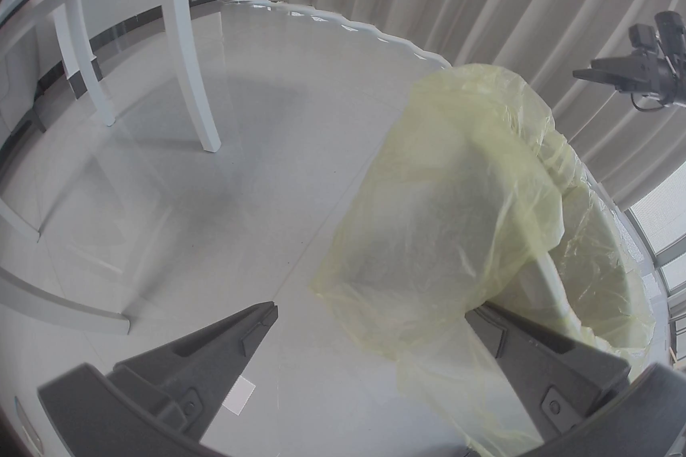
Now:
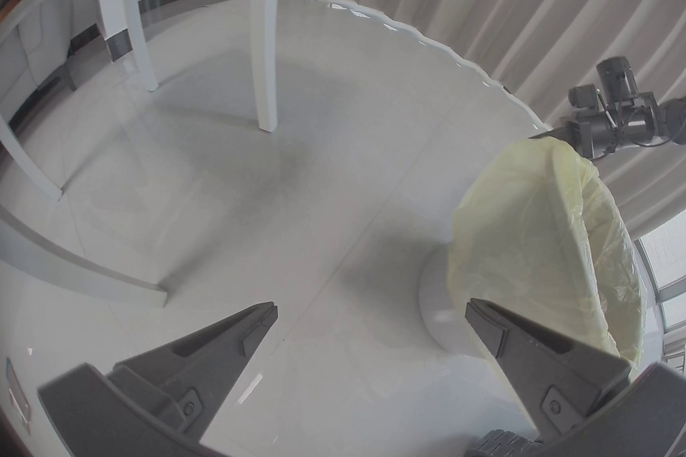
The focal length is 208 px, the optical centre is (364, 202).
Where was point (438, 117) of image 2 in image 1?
[394, 111]
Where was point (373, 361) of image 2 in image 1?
[330, 377]
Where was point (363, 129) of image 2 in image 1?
[310, 135]
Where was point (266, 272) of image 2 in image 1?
[214, 294]
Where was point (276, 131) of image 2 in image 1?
[220, 150]
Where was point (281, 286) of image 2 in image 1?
[229, 307]
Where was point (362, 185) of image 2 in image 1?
[308, 193]
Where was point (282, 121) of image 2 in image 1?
[228, 139]
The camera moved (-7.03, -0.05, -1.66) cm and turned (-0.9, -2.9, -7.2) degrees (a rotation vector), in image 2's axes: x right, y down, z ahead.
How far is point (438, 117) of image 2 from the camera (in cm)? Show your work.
Match in image 1: (394, 111)
Lens distortion: too large to triangulate
Depth by eye ≈ 56.1 cm
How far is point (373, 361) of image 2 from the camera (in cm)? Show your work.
Match in image 1: (330, 377)
Lens distortion: too large to triangulate
Depth by eye ≈ 23.4 cm
